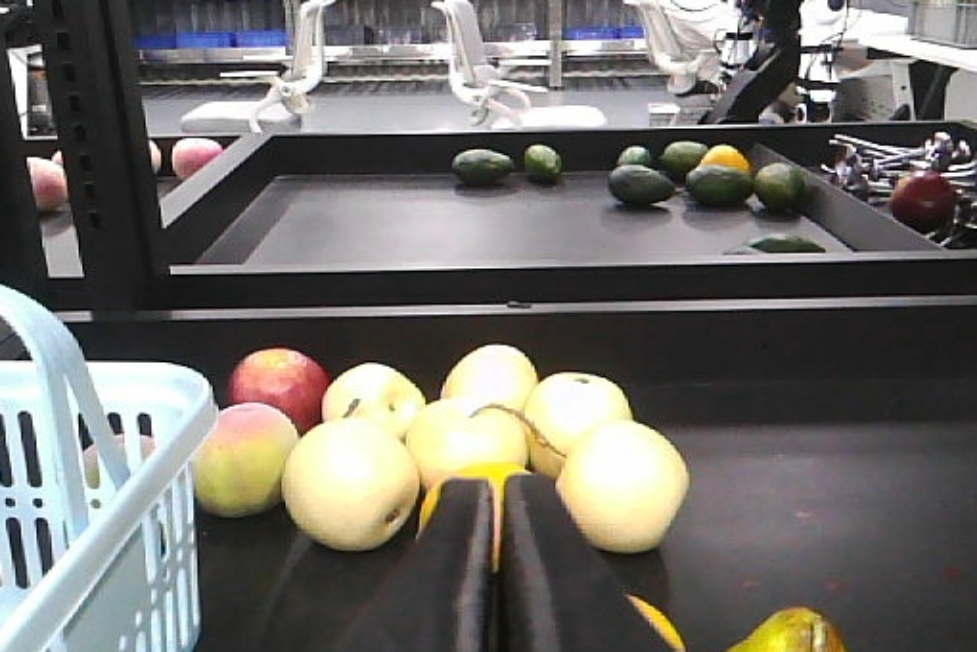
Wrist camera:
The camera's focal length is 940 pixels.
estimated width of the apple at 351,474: 8.1 centimeters
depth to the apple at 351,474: 58.2 centimeters
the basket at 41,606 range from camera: 32.6 centimeters
